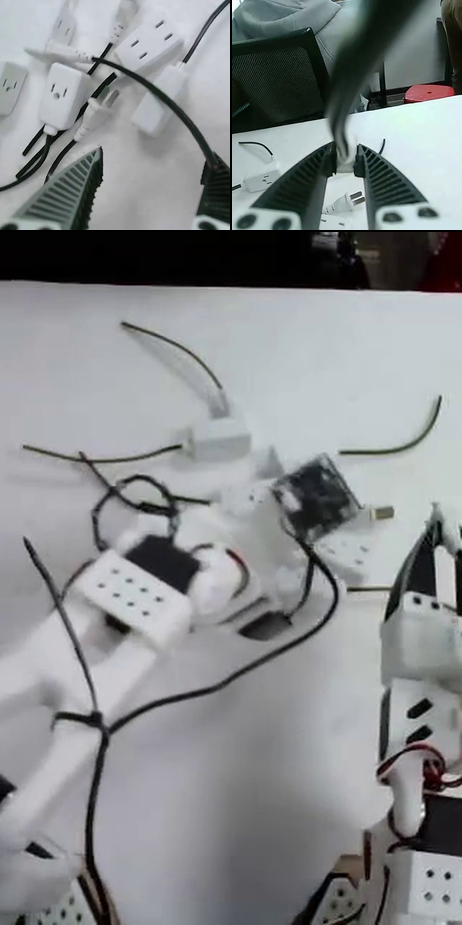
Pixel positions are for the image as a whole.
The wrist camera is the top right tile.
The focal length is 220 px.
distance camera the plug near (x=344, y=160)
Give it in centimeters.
12.8 cm.
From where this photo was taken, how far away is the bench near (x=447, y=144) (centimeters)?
34.0 cm.
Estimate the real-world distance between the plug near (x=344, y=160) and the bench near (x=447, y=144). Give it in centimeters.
26.6 cm.
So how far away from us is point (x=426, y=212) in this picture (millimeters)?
75 mm.
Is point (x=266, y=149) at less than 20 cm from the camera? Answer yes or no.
No.
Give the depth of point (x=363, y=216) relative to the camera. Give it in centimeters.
25.5 cm.
